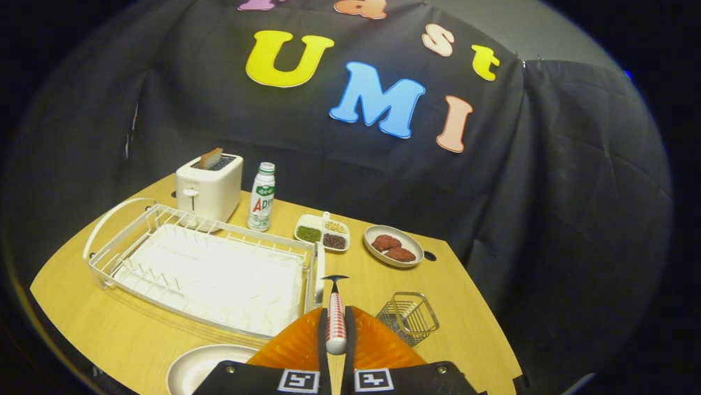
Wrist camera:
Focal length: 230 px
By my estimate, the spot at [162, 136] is seven hundred twenty-one millimetres from the camera.
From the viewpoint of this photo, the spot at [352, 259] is five hundred ninety-eight millimetres away.
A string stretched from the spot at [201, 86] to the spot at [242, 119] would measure two hundred seventy-five millimetres.
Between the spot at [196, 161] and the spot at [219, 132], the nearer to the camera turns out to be the spot at [196, 161].
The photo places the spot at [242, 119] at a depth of seven hundred ninety-two millimetres.
